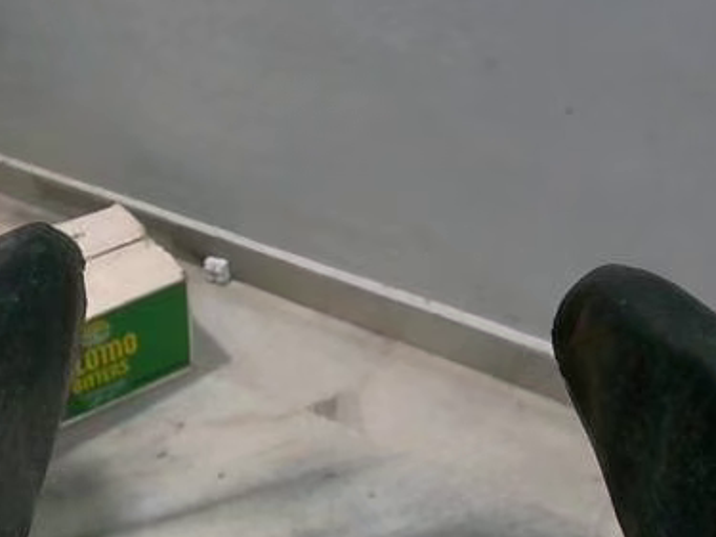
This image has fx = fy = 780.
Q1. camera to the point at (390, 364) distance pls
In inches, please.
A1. 43.4 inches from the camera.

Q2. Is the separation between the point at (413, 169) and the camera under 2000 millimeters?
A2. yes

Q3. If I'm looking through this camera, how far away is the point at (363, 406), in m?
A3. Looks like 1.047 meters.

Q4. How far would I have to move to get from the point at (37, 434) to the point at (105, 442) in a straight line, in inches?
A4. Best guess: 38.0 inches.

